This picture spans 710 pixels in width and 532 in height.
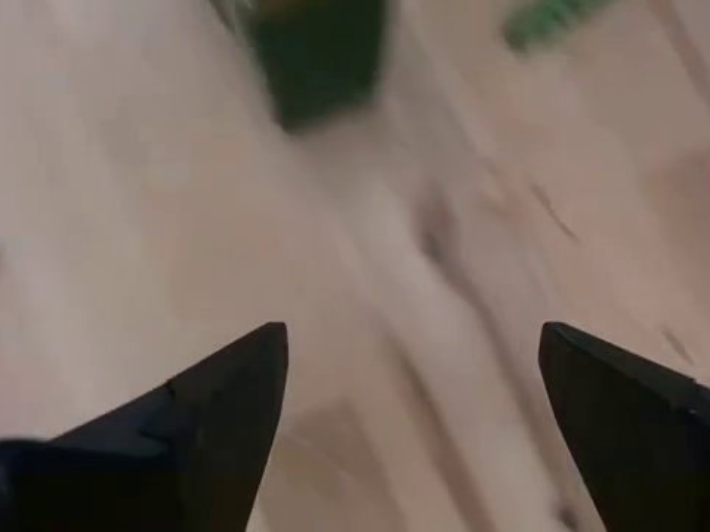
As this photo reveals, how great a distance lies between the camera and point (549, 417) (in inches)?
6.43

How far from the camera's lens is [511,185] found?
0.573ft

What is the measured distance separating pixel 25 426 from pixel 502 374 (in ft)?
0.53

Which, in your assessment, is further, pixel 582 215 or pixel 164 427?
pixel 582 215

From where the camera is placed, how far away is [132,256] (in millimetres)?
170

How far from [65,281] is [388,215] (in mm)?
114

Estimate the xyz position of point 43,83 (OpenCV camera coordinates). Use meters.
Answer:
(-0.114, -0.067, 0.179)

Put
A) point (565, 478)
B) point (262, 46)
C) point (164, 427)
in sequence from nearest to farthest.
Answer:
1. point (164, 427)
2. point (262, 46)
3. point (565, 478)

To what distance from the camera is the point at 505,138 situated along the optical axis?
0.18m

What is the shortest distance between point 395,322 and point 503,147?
0.08 m

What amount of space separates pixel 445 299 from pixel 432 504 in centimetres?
6.9

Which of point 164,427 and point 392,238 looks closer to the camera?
point 164,427

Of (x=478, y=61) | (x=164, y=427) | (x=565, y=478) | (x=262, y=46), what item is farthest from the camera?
(x=478, y=61)

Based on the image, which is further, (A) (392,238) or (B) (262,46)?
(A) (392,238)

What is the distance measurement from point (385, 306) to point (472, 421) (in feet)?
0.16

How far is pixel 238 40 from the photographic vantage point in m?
0.18

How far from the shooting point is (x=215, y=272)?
169 mm

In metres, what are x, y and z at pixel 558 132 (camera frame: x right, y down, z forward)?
(0.077, -0.051, 0.178)

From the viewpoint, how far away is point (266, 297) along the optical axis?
0.552 feet

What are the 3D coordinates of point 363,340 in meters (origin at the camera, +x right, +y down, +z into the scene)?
(0.003, 0.026, 0.166)

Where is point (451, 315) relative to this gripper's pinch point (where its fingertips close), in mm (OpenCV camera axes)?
(19, 0, 59)

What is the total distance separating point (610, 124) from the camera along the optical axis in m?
0.18

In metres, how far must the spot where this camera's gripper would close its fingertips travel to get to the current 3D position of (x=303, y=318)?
0.07

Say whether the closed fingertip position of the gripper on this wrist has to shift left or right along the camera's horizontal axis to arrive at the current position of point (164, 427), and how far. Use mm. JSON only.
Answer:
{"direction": "left", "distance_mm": 39}

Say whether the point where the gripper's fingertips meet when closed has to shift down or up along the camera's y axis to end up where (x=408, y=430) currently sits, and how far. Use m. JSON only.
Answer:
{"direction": "down", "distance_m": 0.038}

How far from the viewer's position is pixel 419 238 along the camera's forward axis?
6.76 inches

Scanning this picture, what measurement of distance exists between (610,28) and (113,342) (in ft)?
0.72
